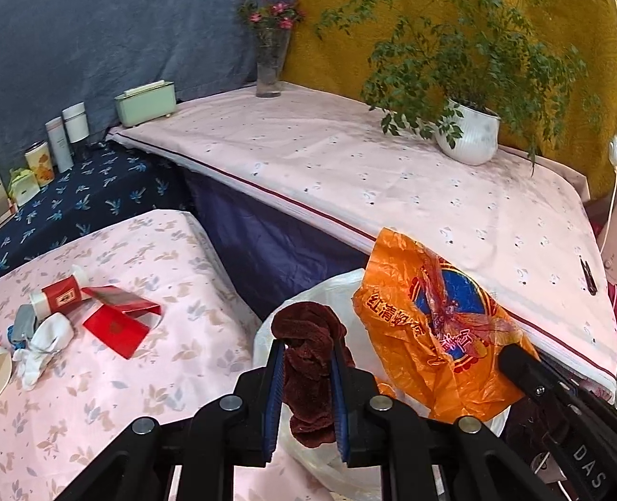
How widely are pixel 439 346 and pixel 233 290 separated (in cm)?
32.5

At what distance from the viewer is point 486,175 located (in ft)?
1.870

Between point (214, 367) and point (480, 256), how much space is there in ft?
1.148

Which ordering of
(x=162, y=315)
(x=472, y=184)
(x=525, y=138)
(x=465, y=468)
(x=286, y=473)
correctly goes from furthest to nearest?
(x=525, y=138)
(x=472, y=184)
(x=162, y=315)
(x=286, y=473)
(x=465, y=468)

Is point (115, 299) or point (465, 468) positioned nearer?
point (465, 468)

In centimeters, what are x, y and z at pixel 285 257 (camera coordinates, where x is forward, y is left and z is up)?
(78.1, 6.2, -1.7)

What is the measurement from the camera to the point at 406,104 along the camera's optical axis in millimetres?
526

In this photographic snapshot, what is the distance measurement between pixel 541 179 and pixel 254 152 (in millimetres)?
764

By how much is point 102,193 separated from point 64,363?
517mm

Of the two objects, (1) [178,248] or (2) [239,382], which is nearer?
(2) [239,382]

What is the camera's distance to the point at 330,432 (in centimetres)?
10.9

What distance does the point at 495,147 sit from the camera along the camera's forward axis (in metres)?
0.561

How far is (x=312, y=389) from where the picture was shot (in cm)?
10.8

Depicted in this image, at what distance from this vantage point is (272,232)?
747 millimetres

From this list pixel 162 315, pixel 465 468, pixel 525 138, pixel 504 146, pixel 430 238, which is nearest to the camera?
pixel 465 468

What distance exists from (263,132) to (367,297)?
579 millimetres

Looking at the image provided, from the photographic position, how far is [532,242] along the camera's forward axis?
39.1 centimetres

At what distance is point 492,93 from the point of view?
526mm

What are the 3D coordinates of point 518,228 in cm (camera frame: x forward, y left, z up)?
(41.8, -36.8, 4.5)

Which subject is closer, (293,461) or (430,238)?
(293,461)

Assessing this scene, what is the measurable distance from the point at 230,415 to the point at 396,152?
2.066ft

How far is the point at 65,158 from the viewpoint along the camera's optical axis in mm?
686

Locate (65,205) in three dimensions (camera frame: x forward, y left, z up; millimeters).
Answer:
(539, 608, 127)
